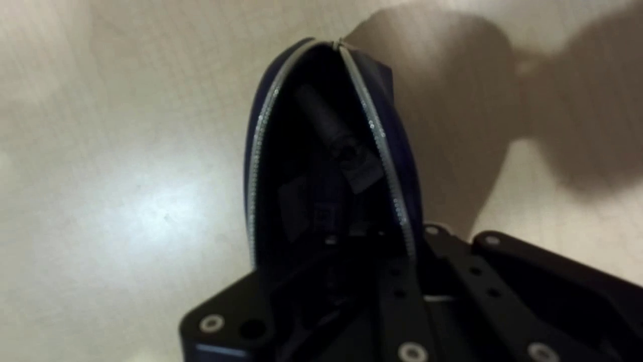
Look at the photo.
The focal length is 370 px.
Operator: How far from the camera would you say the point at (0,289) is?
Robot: 29.5 cm
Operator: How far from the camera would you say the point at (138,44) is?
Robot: 25.4 cm
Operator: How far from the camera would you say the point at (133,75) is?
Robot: 25.7 cm
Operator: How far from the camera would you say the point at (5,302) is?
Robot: 29.7 cm
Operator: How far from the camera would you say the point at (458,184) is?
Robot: 26.1 cm
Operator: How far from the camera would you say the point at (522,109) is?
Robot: 25.0 cm
